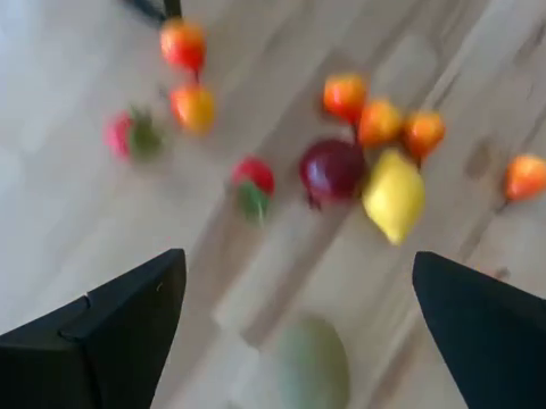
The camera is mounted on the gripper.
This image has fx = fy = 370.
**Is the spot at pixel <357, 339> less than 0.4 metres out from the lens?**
yes

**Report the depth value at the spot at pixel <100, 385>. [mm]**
62 millimetres

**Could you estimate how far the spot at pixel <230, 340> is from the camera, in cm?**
26.7 centimetres

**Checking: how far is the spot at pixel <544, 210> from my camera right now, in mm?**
311 millimetres

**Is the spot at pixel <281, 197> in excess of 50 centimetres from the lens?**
no

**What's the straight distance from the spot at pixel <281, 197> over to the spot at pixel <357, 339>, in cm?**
12.2 centimetres

